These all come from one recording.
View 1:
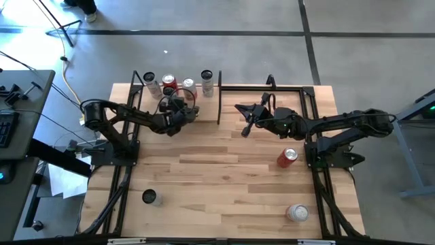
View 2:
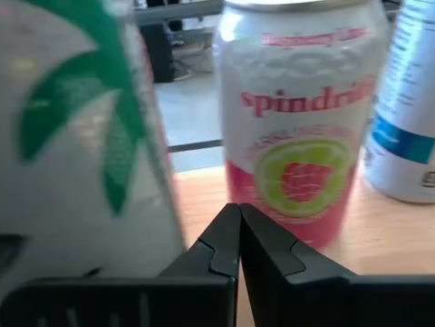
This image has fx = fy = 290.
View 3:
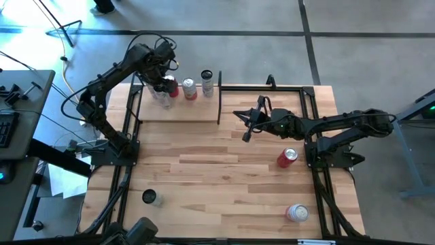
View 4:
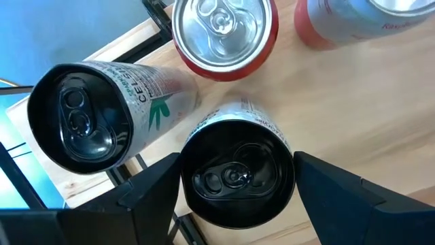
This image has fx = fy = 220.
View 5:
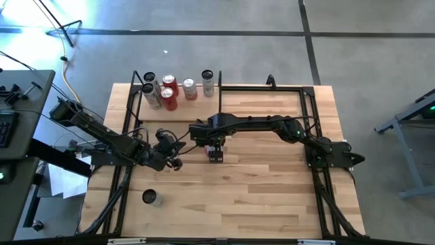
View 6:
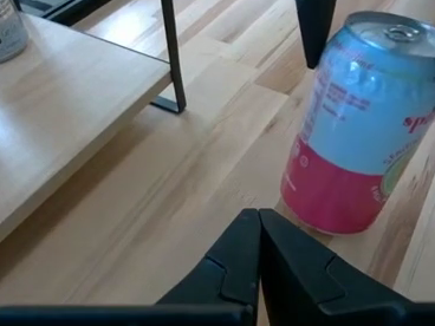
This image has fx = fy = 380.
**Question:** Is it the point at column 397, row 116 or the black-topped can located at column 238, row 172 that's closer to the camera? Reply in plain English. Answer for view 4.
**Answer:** It's the black-topped can located at column 238, row 172.

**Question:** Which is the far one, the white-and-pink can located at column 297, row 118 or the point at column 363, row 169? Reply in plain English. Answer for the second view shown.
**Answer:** The point at column 363, row 169, I'd say.

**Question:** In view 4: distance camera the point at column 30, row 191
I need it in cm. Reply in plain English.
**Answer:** 14.6 cm, roughly.

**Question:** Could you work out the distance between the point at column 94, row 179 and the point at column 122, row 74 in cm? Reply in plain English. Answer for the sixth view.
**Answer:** Estimated: 8.5 cm.

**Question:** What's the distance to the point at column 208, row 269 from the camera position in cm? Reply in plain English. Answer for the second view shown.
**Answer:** 6.0 cm, roughly.

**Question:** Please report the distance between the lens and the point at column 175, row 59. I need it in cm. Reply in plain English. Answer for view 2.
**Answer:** Somewhere near 299.4 cm.

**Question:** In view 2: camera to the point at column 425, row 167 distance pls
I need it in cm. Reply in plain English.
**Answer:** Roughly 15.9 cm.

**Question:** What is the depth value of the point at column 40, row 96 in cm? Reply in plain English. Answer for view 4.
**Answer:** 10.3 cm.

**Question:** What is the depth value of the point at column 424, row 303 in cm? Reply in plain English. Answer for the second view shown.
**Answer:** The camera is 3.6 cm from the point at column 424, row 303.

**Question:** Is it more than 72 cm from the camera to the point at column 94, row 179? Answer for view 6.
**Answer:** no

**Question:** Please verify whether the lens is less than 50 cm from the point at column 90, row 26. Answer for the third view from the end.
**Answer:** no

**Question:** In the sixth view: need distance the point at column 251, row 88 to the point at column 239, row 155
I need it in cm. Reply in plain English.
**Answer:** Approximately 8.4 cm.

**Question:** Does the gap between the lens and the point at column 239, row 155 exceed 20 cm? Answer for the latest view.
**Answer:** yes

